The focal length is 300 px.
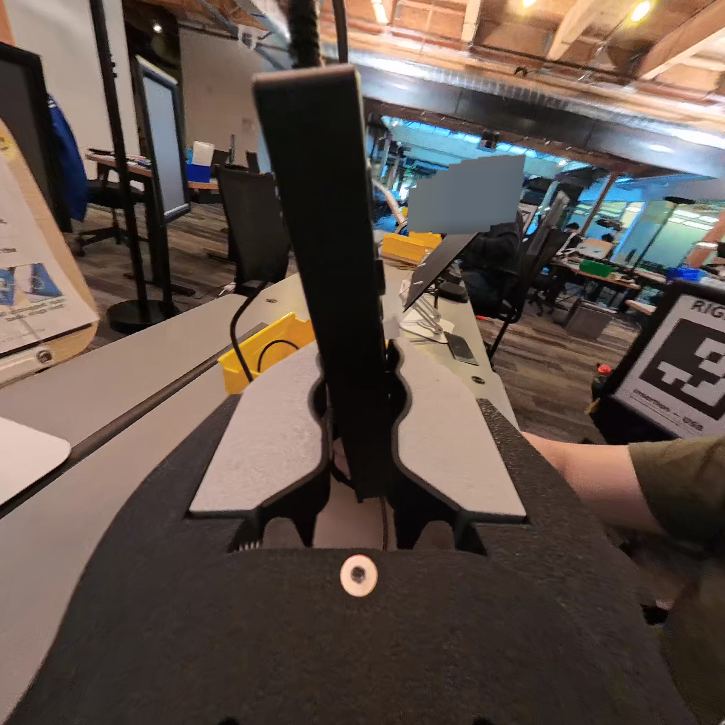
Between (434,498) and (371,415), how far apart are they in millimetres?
53

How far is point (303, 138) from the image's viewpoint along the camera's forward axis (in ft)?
0.195

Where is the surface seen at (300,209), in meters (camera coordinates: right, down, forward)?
(-0.014, -0.034, 0.068)

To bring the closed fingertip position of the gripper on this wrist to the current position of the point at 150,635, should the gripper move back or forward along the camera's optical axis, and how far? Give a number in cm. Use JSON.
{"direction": "back", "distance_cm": 10.1}

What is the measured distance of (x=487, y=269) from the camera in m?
2.025

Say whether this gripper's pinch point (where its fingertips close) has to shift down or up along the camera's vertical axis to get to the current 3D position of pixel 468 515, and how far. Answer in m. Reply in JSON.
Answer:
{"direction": "down", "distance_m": 0.040}

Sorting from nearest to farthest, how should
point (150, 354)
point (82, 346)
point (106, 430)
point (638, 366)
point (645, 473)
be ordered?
point (82, 346) → point (645, 473) → point (106, 430) → point (150, 354) → point (638, 366)

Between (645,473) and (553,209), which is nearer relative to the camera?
(645,473)

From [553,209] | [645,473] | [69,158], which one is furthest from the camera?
[69,158]

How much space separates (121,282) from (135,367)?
241.8cm

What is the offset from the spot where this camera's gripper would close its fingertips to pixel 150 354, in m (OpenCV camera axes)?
(-0.368, -0.005, 0.385)

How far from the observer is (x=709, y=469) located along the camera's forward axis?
1.008 ft

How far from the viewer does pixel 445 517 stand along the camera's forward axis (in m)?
0.064

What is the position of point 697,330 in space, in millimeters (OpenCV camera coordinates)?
(669, -63, 607)

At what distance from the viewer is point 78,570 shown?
25.9cm

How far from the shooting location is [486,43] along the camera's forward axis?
445.5 cm

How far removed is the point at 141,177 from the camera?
1.947 m

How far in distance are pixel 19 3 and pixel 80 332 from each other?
5425 millimetres

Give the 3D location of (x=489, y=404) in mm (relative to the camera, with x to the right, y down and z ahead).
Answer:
(39, 13, 93)

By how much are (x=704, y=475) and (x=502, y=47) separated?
21.364 feet

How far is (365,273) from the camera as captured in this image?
8.0 cm

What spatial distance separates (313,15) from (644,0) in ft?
18.872

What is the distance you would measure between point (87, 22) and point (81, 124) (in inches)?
43.30

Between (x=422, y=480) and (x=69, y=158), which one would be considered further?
(x=69, y=158)

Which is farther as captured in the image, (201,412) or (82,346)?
(201,412)

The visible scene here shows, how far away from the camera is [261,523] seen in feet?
0.205

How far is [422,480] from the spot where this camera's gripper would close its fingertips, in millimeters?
85
